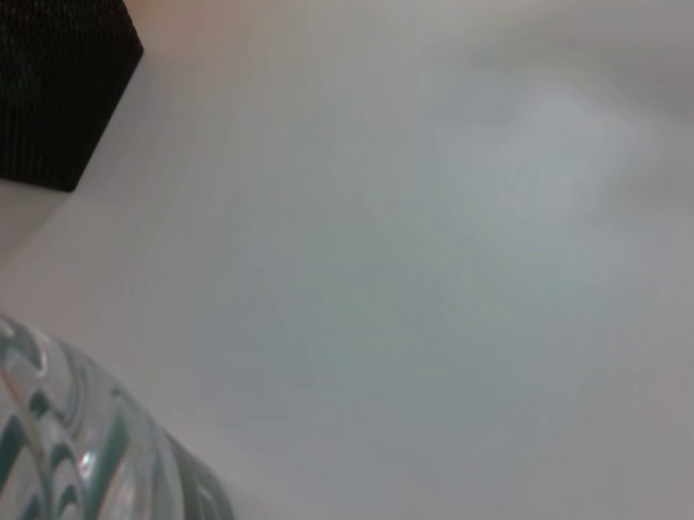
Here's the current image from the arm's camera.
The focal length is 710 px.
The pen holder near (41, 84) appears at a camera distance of 22.5 centimeters.
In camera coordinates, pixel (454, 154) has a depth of 25.4 centimeters.
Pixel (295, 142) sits 26.0 centimeters from the camera.
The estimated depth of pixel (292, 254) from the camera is 23.8 centimeters.
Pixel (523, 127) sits 25.8 centimeters from the camera.
